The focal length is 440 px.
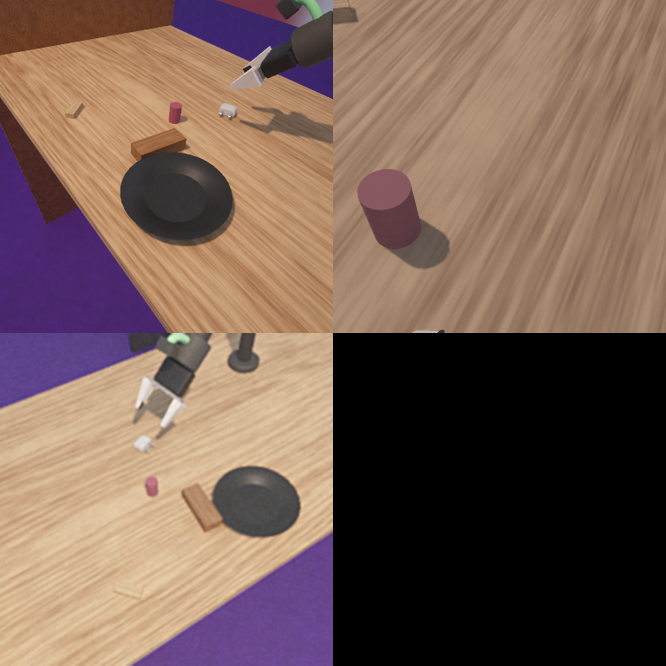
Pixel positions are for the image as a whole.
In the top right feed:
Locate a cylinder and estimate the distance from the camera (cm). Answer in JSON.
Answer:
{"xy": [390, 208], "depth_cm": 23.2}

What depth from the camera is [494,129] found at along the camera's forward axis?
323 millimetres

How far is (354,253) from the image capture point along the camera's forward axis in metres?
0.261

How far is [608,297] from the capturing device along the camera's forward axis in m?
0.242

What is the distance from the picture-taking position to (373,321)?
0.774 feet

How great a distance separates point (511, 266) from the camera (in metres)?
0.255

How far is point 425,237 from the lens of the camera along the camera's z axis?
0.267 m

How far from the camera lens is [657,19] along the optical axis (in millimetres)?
419

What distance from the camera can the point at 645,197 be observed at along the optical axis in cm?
28.6
